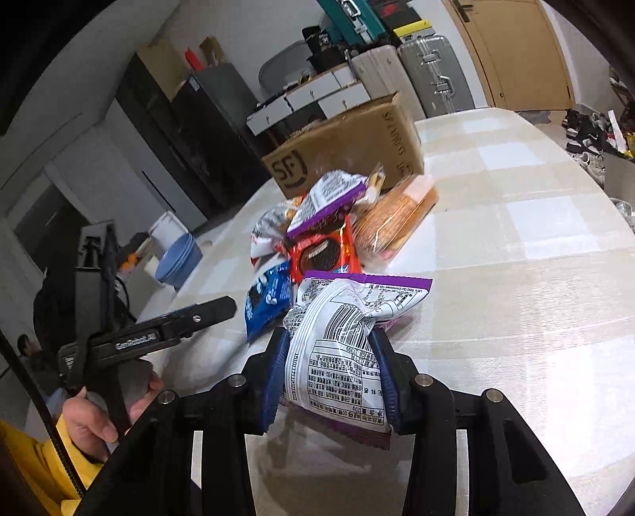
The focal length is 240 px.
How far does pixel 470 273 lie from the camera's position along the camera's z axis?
0.15 metres

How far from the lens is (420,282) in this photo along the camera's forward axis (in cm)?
13.0

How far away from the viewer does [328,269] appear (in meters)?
0.19

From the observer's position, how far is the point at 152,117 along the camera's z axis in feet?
5.57

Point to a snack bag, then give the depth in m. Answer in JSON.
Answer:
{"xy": [345, 345], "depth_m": 0.096}

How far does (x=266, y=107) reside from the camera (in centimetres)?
145.4

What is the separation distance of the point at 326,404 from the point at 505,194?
233mm

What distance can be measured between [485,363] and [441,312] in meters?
0.05

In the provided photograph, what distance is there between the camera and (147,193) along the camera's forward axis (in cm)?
258.5

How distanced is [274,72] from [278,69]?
0.169 ft

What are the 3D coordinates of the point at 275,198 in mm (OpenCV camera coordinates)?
(-114, -165, 502)

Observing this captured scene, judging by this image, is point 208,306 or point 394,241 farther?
point 394,241

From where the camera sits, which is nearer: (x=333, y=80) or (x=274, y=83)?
(x=333, y=80)

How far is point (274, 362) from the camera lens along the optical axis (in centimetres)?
8.6

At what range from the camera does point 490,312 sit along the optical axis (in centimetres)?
12.5

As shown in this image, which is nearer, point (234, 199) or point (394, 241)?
point (394, 241)

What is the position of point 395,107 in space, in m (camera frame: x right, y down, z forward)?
(0.068, -0.170, 0.198)

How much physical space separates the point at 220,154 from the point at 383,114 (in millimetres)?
2217
